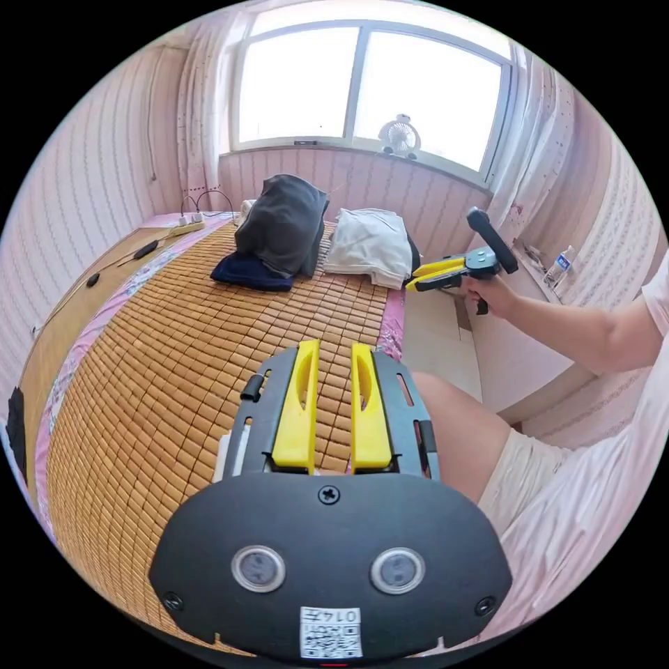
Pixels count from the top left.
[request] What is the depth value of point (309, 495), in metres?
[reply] 0.044m.
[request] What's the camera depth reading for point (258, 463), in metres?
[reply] 0.056m.
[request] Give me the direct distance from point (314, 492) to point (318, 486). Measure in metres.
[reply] 0.002m.
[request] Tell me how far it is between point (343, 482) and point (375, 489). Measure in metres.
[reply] 0.009m.
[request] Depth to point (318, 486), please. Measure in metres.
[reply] 0.047m.
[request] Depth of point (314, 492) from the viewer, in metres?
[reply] 0.045m.
